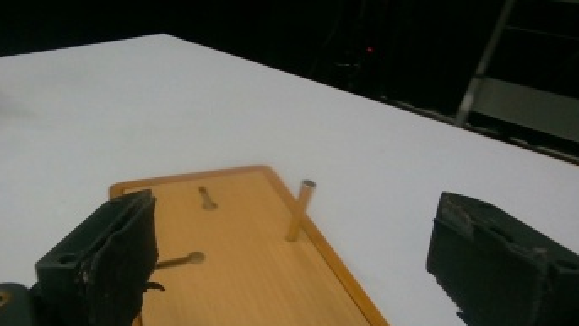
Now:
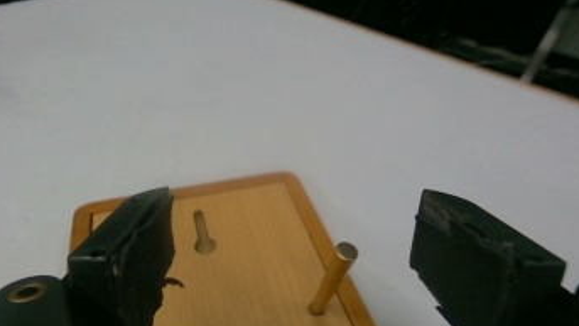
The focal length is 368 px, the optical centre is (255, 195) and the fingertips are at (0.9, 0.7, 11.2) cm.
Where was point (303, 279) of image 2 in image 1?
[280, 222]
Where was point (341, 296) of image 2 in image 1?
[307, 230]
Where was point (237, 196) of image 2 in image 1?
[228, 179]
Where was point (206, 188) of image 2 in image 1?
[205, 174]
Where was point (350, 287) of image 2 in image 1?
[311, 225]
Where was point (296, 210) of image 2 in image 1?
[272, 186]
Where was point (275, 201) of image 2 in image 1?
[257, 182]
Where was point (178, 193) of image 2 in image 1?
[185, 177]
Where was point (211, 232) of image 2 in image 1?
[213, 199]
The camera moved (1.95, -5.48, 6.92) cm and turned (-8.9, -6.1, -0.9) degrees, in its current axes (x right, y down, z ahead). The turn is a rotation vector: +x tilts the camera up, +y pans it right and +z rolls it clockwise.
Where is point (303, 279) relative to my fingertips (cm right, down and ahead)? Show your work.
In image 1: (280, 222)
Lens distortion: small
Corrected for the turn = (280, 222) rotated by (8.9, 6.1, 0.9) degrees = (320, 165)
Shift in y = 165 - 279 = -114 px
Pixels from centre = 165 - 195 = -30 px
Depth = (focal length * move down - pixels from centre * move ahead) / shift = (368 * (-5.48) - (-30) * 6.92) / (-114) = (-2016.64 - (-207.6)) / (-114) = -1809.04 / (-114) = 15.9 cm
Right of the camera = (x - centre x) * depth / focal length = (303 - 255) * 15.9 / 368 = 2.1 cm
Down from the camera = (y - centre y) * depth / focal length = (279 - 195) * 15.9 / 368 = 3.6 cm
From the fingertips = (right, down, depth) - fingertips = (2.1, 3.6, 15.9) - (0.9, 0.7, 11.2) = (1.2, 2.9, 4.7) cm
Between the fingers? no
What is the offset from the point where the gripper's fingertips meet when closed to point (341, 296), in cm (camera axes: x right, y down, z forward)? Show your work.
In image 1: (307, 230)
Lens distortion: small
Corrected for the turn = (307, 230) rotated by (8.9, 6.1, 0.9) degrees = (347, 174)
Shift in y = 174 - 296 = -122 px
Pixels from centre = 174 - 195 = -21 px
Depth = (focal length * move down - pixels from centre * move ahead) / shift = (368 * (-5.48) - (-21) * 6.92) / (-122) = (-2016.64 - (-145.32)) / (-122) = -1871.32 / (-122) = 15.3 cm
Right of the camera = (x - centre x) * depth / focal length = (341 - 255) * 15.3 / 368 = 3.6 cm
Down from the camera = (y - centre y) * depth / focal length = (296 - 195) * 15.3 / 368 = 4.2 cm
From the fingertips = (right, down, depth) - fingertips = (3.6, 4.2, 15.3) - (0.9, 0.7, 11.2) = (2.7, 3.5, 4.1) cm
Between the fingers? no
